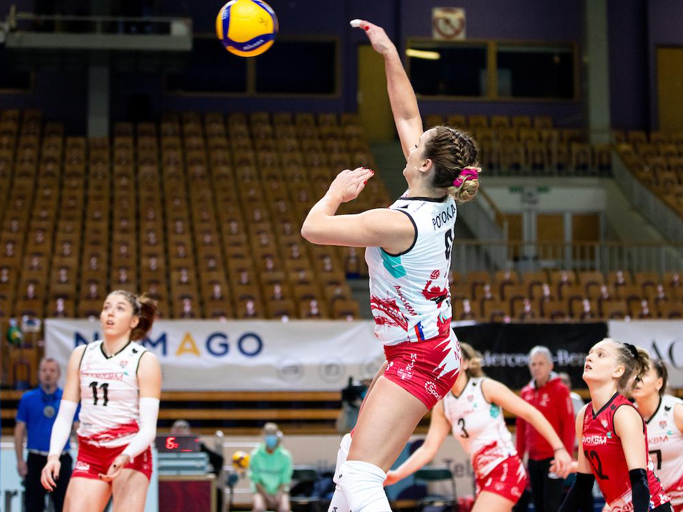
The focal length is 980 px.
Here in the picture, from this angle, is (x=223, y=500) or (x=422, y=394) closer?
(x=422, y=394)

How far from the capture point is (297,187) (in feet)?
59.6

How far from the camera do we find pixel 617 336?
13.6 m

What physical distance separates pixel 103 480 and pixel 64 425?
0.39m

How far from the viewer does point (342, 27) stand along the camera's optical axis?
2341 centimetres

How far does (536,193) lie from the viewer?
21.2m

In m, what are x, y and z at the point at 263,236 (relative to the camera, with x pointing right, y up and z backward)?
(-1.29, 0.32, -16.25)

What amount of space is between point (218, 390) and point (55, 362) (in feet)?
14.8

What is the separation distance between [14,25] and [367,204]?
25.1 feet

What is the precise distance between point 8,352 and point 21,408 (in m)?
4.62

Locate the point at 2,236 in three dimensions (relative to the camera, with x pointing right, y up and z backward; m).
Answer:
(-5.46, 0.32, -15.72)

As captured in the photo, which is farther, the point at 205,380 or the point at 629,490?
the point at 205,380

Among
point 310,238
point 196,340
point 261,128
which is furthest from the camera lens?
point 261,128

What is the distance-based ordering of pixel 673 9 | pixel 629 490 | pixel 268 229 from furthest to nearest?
pixel 673 9 → pixel 268 229 → pixel 629 490

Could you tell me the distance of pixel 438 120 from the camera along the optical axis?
2221cm

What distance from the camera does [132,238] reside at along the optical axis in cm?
1612

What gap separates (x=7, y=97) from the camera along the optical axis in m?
22.2

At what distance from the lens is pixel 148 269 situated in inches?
591

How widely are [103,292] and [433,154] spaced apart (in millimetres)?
11543

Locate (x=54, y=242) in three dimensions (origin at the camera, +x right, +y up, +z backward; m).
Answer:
(-4.75, 0.23, -16.15)

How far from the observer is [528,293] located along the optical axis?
52.0 ft

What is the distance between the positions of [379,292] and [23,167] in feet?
51.5

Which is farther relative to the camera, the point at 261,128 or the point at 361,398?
the point at 261,128
